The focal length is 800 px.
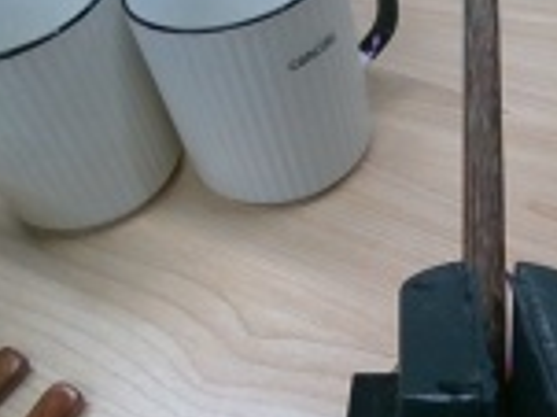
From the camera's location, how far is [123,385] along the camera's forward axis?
31.8 centimetres

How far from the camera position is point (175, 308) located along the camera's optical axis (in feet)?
1.114

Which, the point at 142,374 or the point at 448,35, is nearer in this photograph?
the point at 142,374

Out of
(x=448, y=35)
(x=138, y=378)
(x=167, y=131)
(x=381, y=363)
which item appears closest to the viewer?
(x=381, y=363)

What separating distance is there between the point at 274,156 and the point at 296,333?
0.249 ft

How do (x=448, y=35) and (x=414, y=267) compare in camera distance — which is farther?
(x=448, y=35)

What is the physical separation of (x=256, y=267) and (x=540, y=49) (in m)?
0.190

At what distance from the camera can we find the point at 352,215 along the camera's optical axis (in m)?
0.353

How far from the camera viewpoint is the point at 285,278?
0.337 m

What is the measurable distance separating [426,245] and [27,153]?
0.165 meters

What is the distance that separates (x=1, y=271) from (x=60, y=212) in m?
0.040

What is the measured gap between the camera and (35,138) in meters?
0.342

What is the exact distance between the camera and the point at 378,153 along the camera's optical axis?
0.379 meters

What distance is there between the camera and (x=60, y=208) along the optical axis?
0.370 meters

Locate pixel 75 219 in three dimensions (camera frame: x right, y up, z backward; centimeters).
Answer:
(-8.7, -0.6, -37.5)

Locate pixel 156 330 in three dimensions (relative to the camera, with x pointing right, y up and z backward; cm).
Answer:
(-4.8, -5.0, -33.3)

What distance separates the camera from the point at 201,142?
0.347 metres

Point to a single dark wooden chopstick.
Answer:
(481, 60)
